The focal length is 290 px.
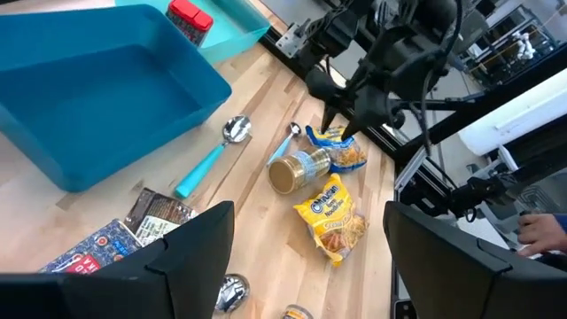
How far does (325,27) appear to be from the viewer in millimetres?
603

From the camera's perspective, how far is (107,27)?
39.1 centimetres

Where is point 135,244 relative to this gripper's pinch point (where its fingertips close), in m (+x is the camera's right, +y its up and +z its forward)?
(-0.154, -0.060, 0.164)

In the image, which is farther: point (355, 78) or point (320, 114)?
point (320, 114)

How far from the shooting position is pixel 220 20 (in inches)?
24.94

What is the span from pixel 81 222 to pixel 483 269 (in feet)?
1.145

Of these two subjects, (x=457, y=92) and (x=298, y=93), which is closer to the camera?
(x=298, y=93)

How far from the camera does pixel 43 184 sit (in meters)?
0.294

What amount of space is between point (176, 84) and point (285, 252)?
31.8cm

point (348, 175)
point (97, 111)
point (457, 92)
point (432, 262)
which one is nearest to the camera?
point (432, 262)

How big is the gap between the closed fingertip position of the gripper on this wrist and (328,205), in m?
0.373

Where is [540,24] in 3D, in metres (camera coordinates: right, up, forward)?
(3.531, 1.909, 3.944)

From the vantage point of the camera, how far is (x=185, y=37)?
43.1 cm

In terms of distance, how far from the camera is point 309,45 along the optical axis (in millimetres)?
676

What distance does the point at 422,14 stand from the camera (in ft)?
1.278

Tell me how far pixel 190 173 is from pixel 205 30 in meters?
0.234

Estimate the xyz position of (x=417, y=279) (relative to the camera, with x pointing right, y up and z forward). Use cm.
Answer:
(3.9, -3.5, 8.5)

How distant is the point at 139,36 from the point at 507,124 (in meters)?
4.243

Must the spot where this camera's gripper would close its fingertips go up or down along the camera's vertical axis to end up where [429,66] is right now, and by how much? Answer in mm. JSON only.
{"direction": "up", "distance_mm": 142}

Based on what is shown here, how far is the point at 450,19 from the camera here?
15.27 inches

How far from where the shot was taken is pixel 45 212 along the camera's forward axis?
28.3 cm

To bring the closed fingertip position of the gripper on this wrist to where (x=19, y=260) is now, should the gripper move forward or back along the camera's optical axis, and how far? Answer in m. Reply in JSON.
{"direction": "forward", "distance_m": 0.146}

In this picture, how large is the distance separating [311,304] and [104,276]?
415 millimetres

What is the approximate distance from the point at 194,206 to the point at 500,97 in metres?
0.652

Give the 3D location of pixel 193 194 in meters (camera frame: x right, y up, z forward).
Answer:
(-0.125, -0.044, 0.388)

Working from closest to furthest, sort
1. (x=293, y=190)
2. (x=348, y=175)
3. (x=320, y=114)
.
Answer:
(x=293, y=190) < (x=348, y=175) < (x=320, y=114)

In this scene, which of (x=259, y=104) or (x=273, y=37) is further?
(x=273, y=37)
